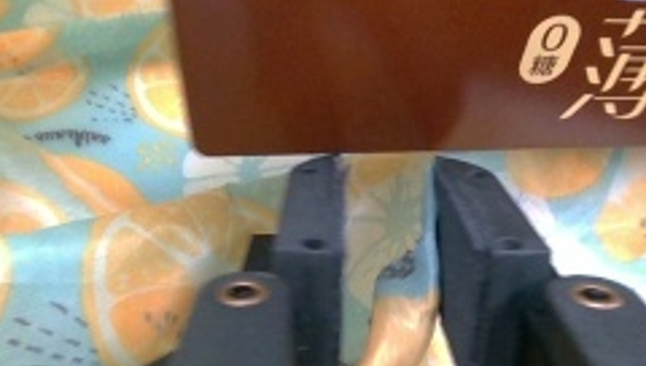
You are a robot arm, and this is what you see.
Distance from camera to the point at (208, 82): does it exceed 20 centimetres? no
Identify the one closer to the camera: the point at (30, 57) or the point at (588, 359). the point at (588, 359)
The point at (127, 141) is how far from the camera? 17.6 centimetres
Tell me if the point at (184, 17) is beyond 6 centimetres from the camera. yes
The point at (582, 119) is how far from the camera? 11.4 centimetres
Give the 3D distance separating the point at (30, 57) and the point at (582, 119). 16.2 centimetres
